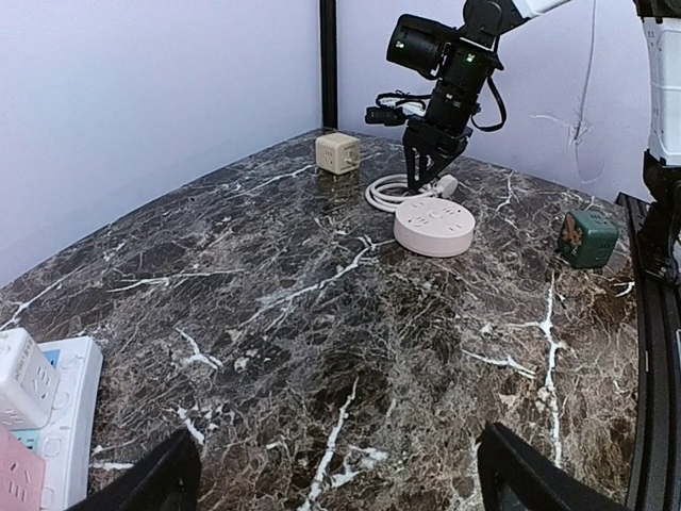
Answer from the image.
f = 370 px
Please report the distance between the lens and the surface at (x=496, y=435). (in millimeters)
83
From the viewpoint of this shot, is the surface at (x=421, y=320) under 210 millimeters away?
Nope
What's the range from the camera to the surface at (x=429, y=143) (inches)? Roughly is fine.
17
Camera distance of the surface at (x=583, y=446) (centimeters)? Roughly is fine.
21
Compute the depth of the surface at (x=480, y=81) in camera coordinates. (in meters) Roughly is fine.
0.38
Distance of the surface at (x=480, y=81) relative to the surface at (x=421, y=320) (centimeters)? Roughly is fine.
29
